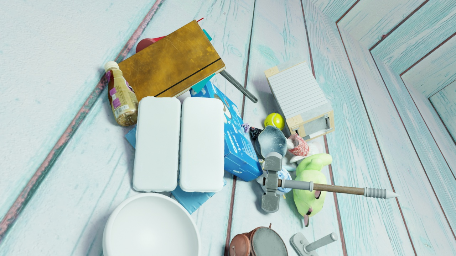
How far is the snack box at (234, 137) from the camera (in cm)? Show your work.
Opposite edges: (206, 83), (251, 180)
Physical size across the line of sight ≈ 27.7 cm
Size in pixels = √((251 - 206)² + (180 - 83)²) = 107 px
Focal length ≈ 330 px
Distance = focal length × physical size / size in pixels = 330 × 27.7 / 107 = 85.4 cm
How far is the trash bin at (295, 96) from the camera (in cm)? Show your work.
Opposite edges: (286, 62), (317, 137)
Physical size across the line of sight ≈ 27.7 cm
Size in pixels = √((317 - 286)² + (137 - 62)²) = 81 px
Distance = focal length × physical size / size in pixels = 330 × 27.7 / 81 = 112.9 cm
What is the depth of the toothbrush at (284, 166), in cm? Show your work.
Opposite edges: (258, 161), (295, 164)
Physical size across the line of sight ≈ 10.9 cm
Size in pixels = √((295 - 258)² + (164 - 161)²) = 37 px
Distance = focal length × physical size / size in pixels = 330 × 10.9 / 37 = 97.2 cm
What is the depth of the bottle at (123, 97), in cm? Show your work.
Opposite edges: (111, 61), (130, 125)
Physical size across the line of sight ≈ 15.6 cm
Size in pixels = √((130 - 111)² + (125 - 61)²) = 67 px
Distance = focal length × physical size / size in pixels = 330 × 15.6 / 67 = 76.8 cm
